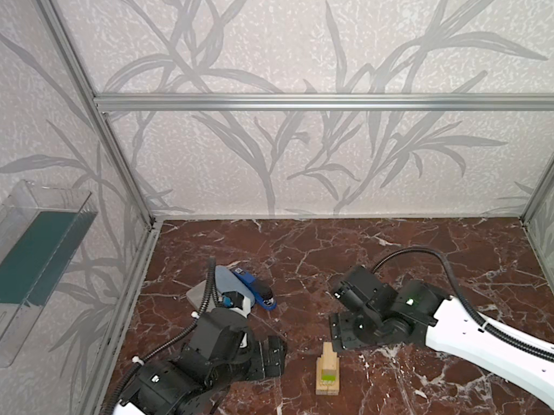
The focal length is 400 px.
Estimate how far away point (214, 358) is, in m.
0.544
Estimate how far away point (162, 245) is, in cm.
117.7
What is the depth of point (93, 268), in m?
1.005
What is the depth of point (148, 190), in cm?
119.2
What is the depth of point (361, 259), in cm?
113.8
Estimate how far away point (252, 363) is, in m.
0.649
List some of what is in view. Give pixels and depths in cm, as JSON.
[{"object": "blue black tool", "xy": [262, 294], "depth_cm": 101.2}]
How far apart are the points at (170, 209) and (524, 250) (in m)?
1.082
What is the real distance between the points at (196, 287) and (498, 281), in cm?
81.5
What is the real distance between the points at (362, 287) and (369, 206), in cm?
71.5
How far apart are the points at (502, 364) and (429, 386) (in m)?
0.450
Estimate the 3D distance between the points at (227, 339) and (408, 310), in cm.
24.8
